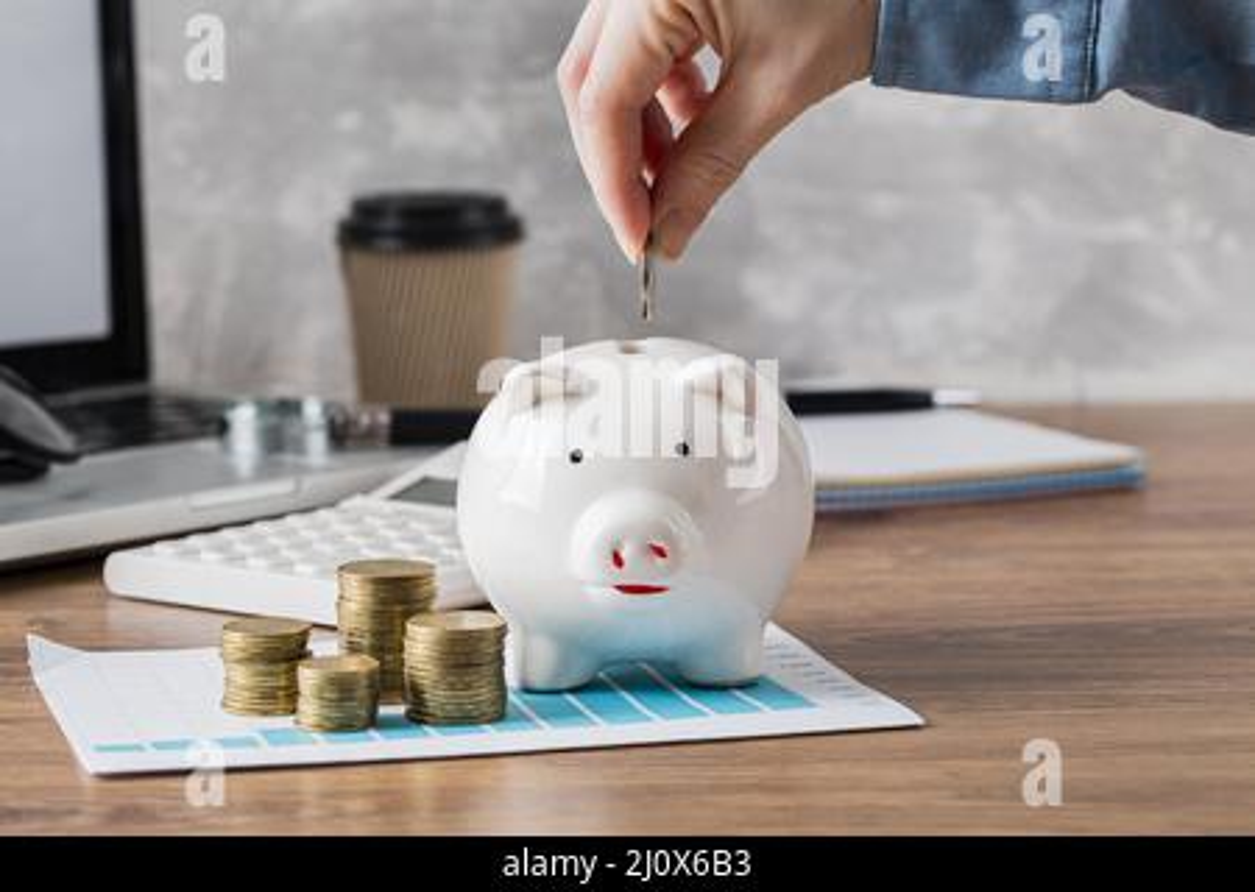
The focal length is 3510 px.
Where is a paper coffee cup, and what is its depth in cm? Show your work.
Location: (428, 294)
Edges: (419, 408), (439, 193)
Size in pixels = sqrt((439 - 419)**2 + (408 - 193)**2) = 216 px
True size ~ 10.0 cm
Distance from the camera = focal length * true size / size in pixels = 3510 * 10.0 / 216 = 162.5 cm
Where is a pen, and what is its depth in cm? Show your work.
Location: (877, 400)
Edges: (790, 402), (980, 397)
Size in pixels = sqrt((980 - 790)**2 + (402 - 397)**2) = 190 px
True size ~ 8.6 cm
Distance from the camera = focal length * true size / size in pixels = 3510 * 8.6 / 190 = 158.9 cm
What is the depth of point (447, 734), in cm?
112.0
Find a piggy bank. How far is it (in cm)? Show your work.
Location: (634, 511)
Edges: (497, 609), (782, 402)
Size in pixels = sqrt((782 - 497)**2 + (609 - 402)**2) = 352 px
True size ~ 11.4 cm
Distance from the camera = focal length * true size / size in pixels = 3510 * 11.4 / 352 = 113.7 cm
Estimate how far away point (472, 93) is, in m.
1.711
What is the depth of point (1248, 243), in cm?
173.5
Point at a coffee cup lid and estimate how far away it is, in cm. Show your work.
Location: (430, 221)
Edges: (341, 224), (520, 221)
Size in pixels = sqrt((520 - 341)**2 + (224 - 221)**2) = 179 px
True size ~ 8.2 cm
Distance from the camera = focal length * true size / size in pixels = 3510 * 8.2 / 179 = 160.8 cm
